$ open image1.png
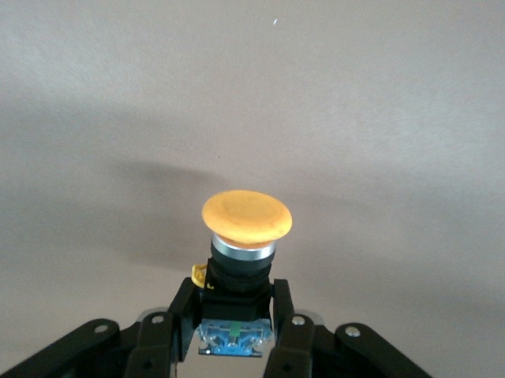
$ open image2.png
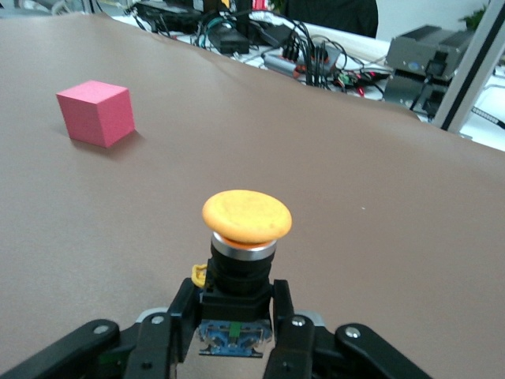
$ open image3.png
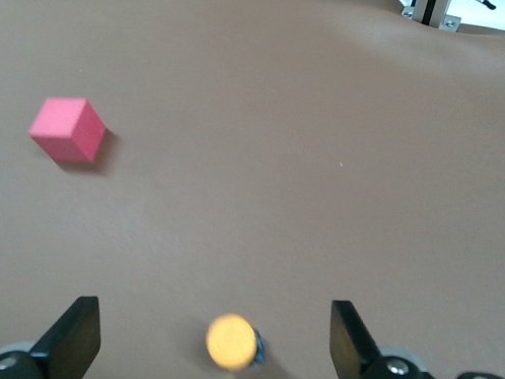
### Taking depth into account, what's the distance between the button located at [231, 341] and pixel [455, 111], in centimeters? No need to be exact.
38

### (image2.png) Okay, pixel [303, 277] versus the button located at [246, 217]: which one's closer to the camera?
button located at [246, 217]

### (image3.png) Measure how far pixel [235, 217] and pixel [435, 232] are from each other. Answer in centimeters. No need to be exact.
21

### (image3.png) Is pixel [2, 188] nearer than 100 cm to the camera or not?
Yes.

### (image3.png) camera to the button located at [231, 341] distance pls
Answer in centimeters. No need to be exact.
31

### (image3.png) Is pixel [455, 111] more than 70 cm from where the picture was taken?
No.

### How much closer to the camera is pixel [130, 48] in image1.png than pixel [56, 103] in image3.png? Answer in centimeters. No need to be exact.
27

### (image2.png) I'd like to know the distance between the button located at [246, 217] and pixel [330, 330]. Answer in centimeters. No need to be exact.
15

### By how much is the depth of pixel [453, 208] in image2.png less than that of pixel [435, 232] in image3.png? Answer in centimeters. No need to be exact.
7

